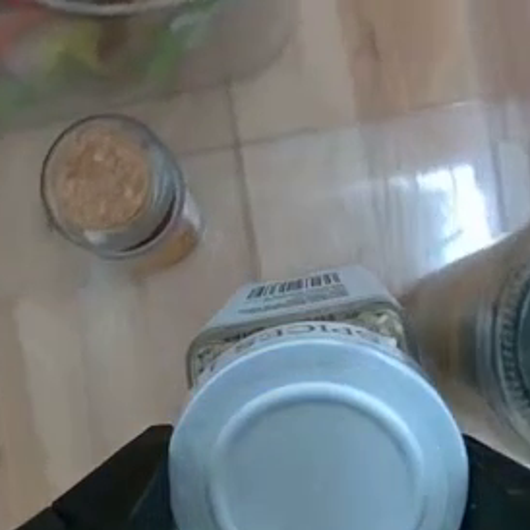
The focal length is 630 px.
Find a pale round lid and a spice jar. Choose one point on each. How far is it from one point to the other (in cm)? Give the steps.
Pale round lid: at (318, 451), depth ≈ 9.1 cm
Spice jar: at (120, 204), depth ≈ 17.5 cm
Offset across the image ≈ 7.2 cm
Depth offset = 17.5 - 9.1 = 8.4 cm
Distance = sqrt(offset across the image^2 + depth offset^2) = sqrt(7.2^2 + 8.4^2) = 11.1 cm
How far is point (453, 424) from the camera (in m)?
0.089
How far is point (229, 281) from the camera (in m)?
0.231
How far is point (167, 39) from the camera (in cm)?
22.9
